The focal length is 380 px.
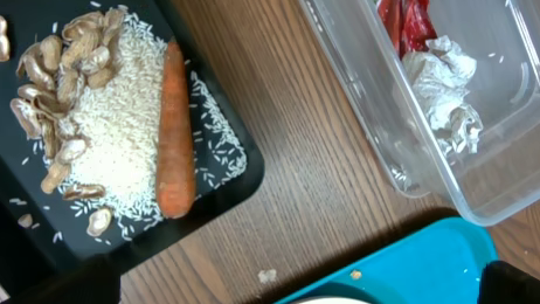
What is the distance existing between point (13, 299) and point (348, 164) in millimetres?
276

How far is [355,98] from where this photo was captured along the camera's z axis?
12.39 inches

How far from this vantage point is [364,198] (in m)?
0.33

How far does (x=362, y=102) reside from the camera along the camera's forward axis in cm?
31.6

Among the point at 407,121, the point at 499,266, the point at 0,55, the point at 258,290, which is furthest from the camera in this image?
the point at 258,290

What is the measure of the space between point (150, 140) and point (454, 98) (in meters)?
0.23

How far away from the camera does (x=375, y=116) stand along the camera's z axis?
1.043ft

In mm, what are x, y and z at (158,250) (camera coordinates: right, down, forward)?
(-82, 73, 291)

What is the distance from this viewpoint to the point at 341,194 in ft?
1.07

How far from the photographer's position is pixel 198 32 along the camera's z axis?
0.954 ft

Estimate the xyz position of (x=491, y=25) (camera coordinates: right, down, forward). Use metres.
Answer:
(0.198, -0.114, 0.320)

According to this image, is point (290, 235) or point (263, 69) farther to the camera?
point (290, 235)

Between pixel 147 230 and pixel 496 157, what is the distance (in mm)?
314

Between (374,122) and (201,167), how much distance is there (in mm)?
149

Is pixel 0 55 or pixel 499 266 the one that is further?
pixel 0 55

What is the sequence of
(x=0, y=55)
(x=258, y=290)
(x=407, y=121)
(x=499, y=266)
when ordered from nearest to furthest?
(x=499, y=266) < (x=407, y=121) < (x=0, y=55) < (x=258, y=290)

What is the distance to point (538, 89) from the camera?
0.33 meters

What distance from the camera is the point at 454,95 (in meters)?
0.27

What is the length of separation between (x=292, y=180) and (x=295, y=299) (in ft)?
0.34

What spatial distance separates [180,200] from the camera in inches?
10.84

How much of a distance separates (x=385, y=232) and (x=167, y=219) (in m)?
0.19

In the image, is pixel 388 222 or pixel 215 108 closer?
pixel 215 108

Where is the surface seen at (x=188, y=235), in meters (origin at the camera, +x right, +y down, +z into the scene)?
(-0.064, 0.067, 0.312)
